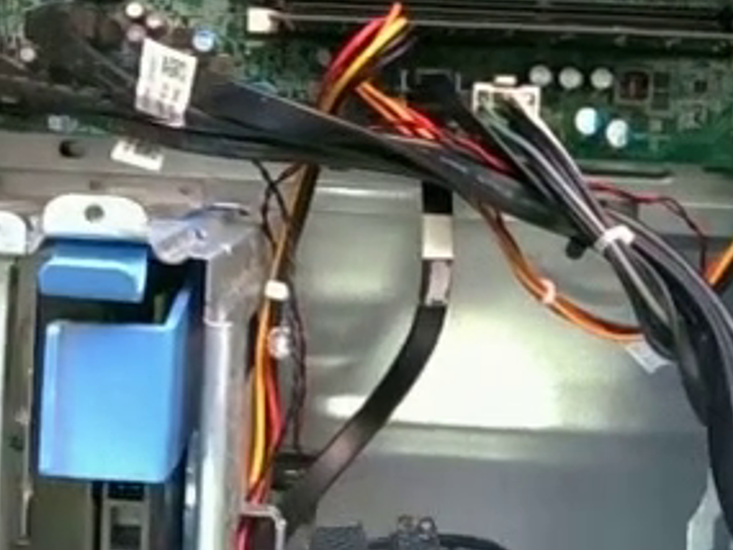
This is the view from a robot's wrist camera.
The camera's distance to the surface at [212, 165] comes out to 12 inches.
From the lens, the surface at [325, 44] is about 12 inches away.
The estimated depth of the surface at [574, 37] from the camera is 11 inches.
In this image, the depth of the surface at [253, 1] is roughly 11 inches.
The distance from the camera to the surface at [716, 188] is 13 inches.
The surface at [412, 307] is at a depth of 13 inches.
